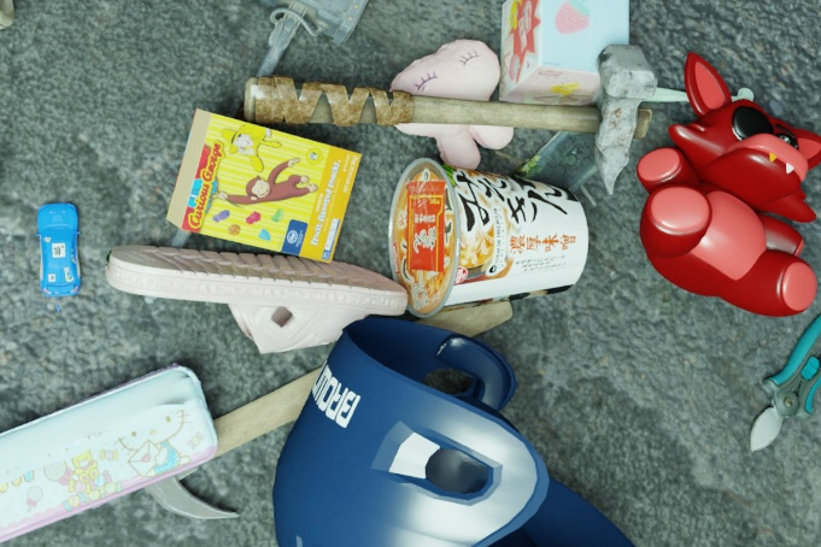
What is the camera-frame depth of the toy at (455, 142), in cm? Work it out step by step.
Edges: (456, 40), (457, 167)
True size across the line of sight ≈ 10.7 cm
Apparent size = √((457 - 456)² + (167 - 40)²) = 127 px
Focal length ≈ 1110 px
Distance = focal length · true size / apparent size = 1110 · 10.7 / 127 = 93.5 cm
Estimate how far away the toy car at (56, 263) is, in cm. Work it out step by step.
Edges: (56, 203), (61, 311)
True size across the line of sight ≈ 8.2 cm
Apparent size = √((61 - 56)² + (311 - 203)²) = 108 px
Distance = focal length · true size / apparent size = 1110 · 8.2 / 108 = 84.3 cm
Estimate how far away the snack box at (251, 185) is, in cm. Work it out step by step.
Edges: (178, 172), (344, 218)
True size across the line of sight ≈ 13.3 cm
Apparent size = √((344 - 178)² + (218 - 172)²) = 172 px
Distance = focal length · true size / apparent size = 1110 · 13.3 / 172 = 85.8 cm
